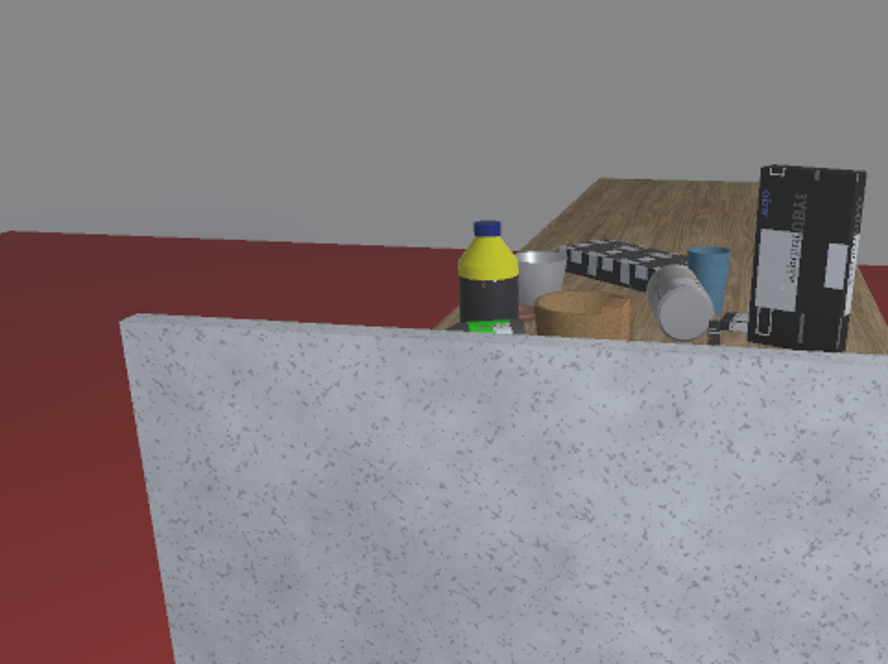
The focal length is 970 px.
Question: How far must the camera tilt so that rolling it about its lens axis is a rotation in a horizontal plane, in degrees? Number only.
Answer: 74

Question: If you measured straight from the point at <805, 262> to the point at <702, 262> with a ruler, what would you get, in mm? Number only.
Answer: 178

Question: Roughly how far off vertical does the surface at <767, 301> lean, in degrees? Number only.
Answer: 0

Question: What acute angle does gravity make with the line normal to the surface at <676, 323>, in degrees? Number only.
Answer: 90

